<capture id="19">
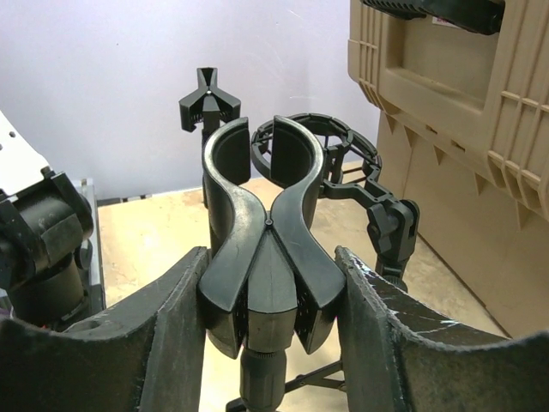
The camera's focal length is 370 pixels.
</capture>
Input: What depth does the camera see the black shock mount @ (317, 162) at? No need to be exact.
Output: Looks like 0.15 m.
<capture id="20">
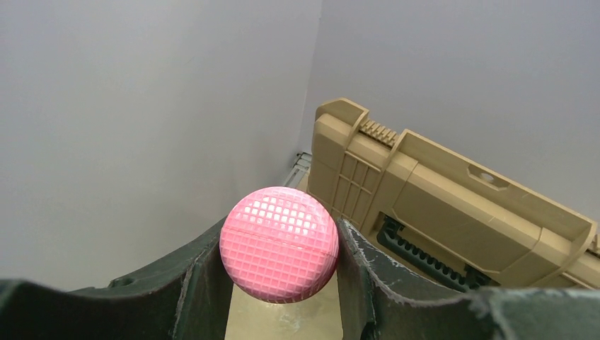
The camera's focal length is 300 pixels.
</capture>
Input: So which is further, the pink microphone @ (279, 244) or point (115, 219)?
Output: Probably point (115, 219).
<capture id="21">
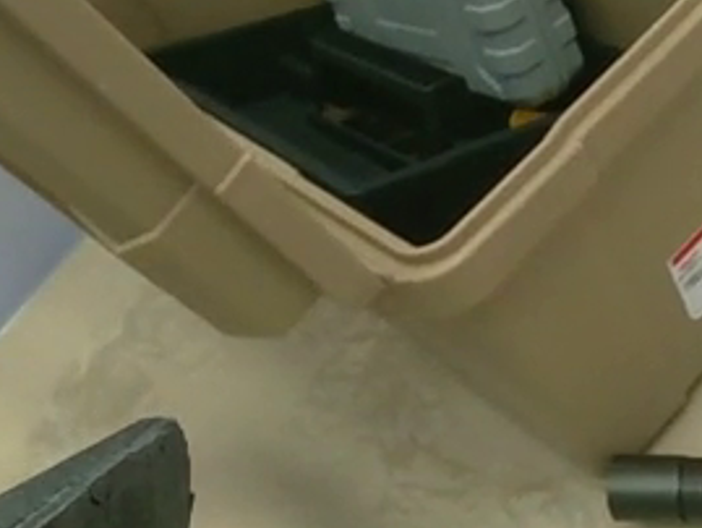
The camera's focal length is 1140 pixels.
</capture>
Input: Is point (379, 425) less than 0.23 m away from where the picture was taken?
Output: Nope
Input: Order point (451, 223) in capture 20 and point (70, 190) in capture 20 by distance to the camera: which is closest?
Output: Pretty sure it's point (70, 190) in capture 20.
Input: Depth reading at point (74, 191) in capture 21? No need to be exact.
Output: That's 0.30 m.
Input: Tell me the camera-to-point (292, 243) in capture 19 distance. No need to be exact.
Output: Point (292, 243) in capture 19 sits about 0.12 m away.
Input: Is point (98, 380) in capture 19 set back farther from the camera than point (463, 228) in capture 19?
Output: Nope
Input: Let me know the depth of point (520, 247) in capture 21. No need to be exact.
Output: Depth: 0.36 m.
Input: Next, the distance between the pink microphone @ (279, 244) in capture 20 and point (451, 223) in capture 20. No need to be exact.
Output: approx 0.32 m
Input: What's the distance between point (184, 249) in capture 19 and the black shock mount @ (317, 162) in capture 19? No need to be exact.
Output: Straight line: 0.38 m.
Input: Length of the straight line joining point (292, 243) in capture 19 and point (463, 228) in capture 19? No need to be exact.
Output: Roughly 0.37 m.
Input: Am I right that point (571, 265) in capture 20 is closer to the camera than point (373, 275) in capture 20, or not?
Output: Nope
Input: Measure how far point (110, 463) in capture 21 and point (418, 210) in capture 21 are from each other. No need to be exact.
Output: Somewhere around 0.38 m.
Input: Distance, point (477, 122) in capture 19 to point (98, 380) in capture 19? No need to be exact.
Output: It's about 0.32 m.
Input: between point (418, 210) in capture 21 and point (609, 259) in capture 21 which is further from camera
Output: Point (418, 210) in capture 21 is deeper.
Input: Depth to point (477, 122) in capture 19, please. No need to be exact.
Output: 0.30 m.
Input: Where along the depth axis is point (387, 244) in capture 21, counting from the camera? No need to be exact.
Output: It's roughly 0.37 m from the lens.
